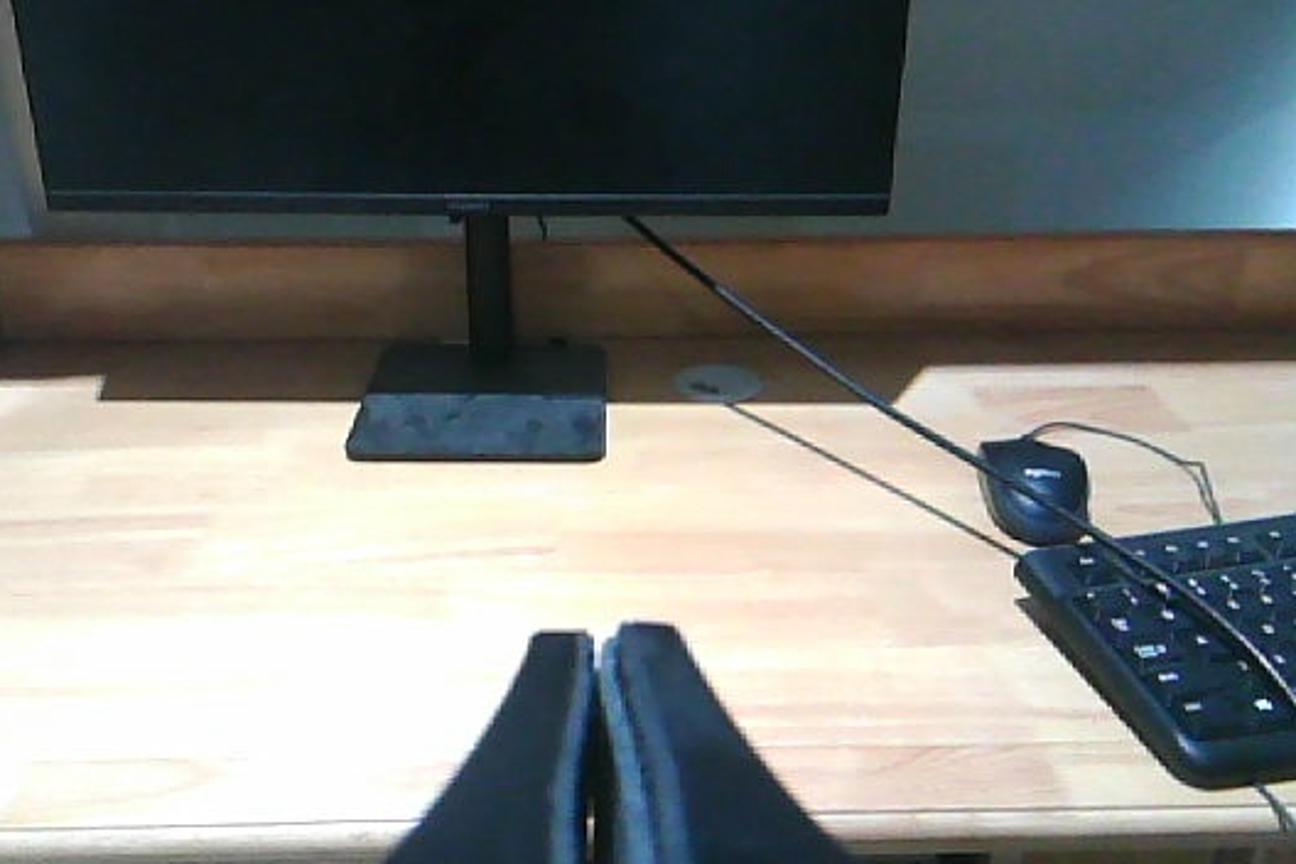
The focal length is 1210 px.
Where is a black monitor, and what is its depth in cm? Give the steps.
Pixel: (457, 35)
Edges: (40, 160), (892, 160)
Size in pixels = 892 - 40 = 852 px
Real size ≈ 53.4 cm
Distance from the camera = focal length × real size / size in pixels = 1210 × 53.4 / 852 = 75.8 cm
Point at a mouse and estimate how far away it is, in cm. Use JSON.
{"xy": [1037, 484], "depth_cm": 73.4}
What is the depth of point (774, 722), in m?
0.58
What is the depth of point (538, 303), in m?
0.98
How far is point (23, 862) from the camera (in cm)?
52.0
